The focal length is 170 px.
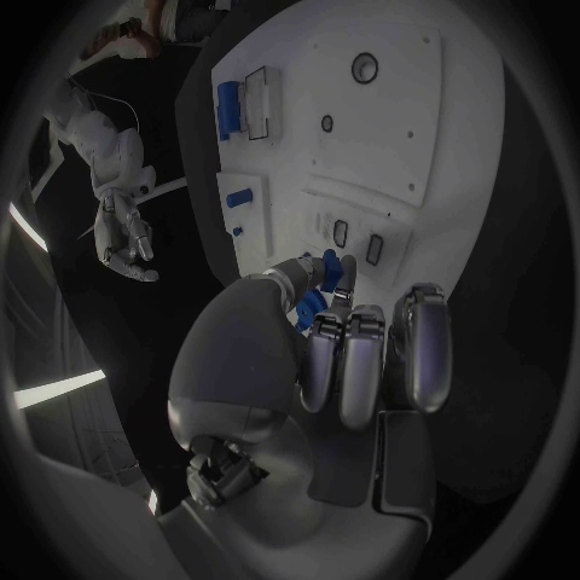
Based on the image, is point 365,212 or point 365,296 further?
point 365,296

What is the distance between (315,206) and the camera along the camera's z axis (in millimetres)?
161

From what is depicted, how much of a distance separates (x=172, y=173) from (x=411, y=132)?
1.519 meters

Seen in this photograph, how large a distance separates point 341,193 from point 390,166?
5.5 centimetres

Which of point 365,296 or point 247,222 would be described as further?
point 247,222

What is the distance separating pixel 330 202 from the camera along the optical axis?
14.8 cm

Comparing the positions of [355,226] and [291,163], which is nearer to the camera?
[355,226]

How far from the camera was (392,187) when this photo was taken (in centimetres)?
10.3

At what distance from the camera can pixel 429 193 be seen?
0.293ft

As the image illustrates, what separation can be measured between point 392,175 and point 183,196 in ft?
4.964

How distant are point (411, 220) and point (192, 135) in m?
0.517

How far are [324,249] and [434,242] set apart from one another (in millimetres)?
112

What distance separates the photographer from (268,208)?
0.224 m

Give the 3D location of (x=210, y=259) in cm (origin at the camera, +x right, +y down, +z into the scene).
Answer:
(-32.4, -10.4, 60.3)

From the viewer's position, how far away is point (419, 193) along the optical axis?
0.089m

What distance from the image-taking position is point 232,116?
164 millimetres

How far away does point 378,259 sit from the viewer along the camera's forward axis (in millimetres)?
137

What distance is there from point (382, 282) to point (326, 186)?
0.093 meters

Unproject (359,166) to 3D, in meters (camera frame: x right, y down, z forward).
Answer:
(0.055, -0.083, 0.113)

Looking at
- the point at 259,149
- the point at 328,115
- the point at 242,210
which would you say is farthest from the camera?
the point at 242,210

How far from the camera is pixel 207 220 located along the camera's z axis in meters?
0.470

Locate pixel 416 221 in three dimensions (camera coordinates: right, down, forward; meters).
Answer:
(0.100, -0.046, 0.106)

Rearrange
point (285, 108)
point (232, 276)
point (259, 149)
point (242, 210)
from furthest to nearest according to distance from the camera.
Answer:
point (232, 276) → point (242, 210) → point (259, 149) → point (285, 108)
